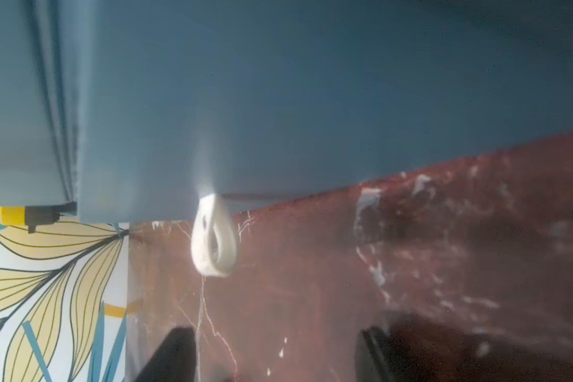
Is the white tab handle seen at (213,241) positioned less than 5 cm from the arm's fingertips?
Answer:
Yes.
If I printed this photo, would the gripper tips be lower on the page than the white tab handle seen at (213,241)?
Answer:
Yes.
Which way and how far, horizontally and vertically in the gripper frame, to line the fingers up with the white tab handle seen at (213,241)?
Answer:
1.7 cm to the left; 2.2 cm up.
